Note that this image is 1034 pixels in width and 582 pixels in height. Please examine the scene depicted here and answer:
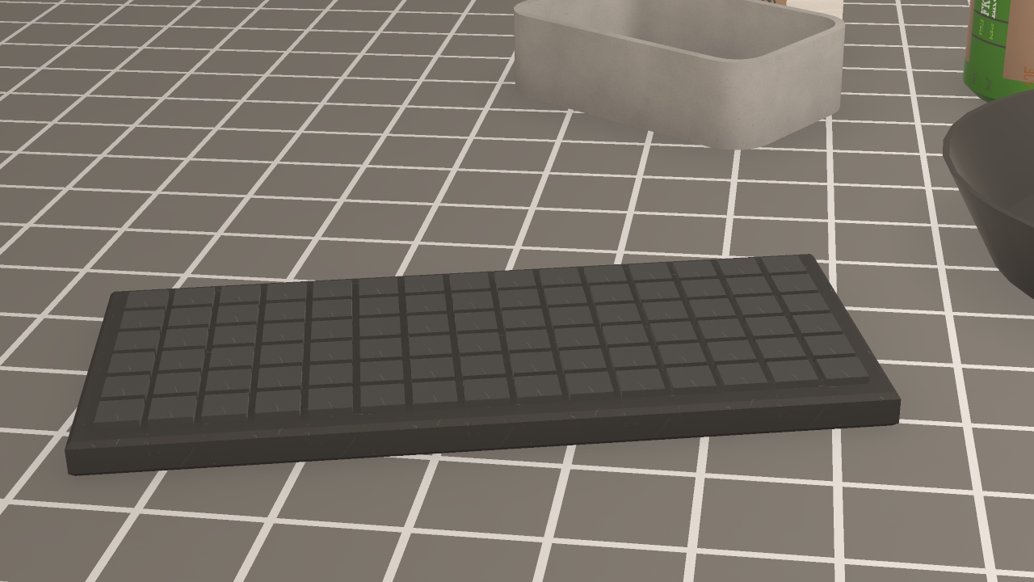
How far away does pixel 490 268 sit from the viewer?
30.12 inches

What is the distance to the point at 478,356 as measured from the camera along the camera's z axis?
2.133 feet

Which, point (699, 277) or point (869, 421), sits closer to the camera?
point (869, 421)

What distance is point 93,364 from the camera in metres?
0.66

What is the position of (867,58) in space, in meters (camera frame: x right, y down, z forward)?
(0.212, -0.141, 1.034)

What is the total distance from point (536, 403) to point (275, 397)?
9.5 cm

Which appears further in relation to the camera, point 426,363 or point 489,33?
point 489,33

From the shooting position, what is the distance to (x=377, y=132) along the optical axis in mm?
930

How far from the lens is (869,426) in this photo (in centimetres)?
63.0

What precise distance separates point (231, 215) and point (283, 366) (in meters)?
0.20

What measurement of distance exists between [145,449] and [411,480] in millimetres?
95

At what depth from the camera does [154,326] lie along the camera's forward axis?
680 mm

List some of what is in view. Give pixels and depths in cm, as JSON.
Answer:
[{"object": "keyboard", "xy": [472, 364], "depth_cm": 64.4}]

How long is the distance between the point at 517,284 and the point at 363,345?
0.264ft

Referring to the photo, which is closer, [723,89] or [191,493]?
[191,493]

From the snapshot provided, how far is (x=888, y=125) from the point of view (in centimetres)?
92.6

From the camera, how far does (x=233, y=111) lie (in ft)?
3.18

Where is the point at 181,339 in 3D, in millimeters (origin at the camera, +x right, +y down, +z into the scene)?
(-131, 19, 669)
